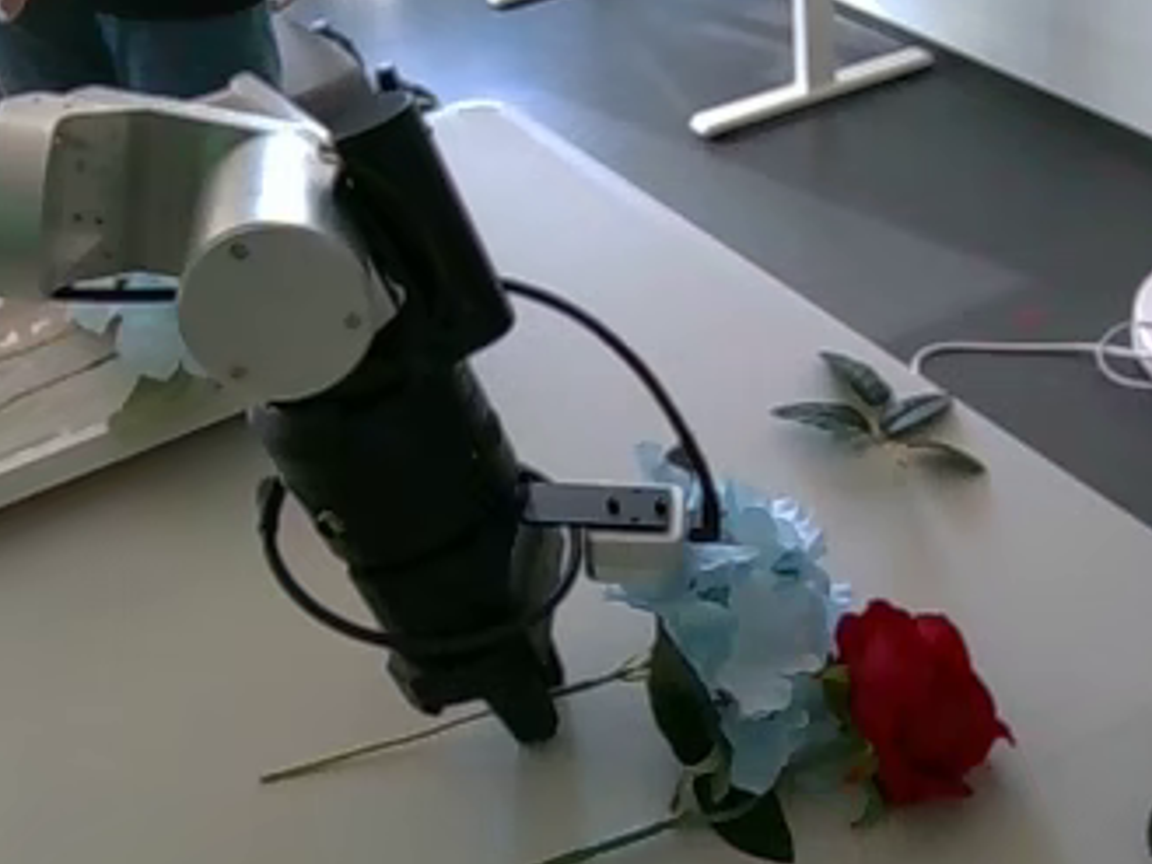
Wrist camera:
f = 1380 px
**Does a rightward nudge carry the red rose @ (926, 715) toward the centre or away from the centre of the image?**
away from the centre

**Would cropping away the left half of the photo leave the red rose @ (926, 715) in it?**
yes

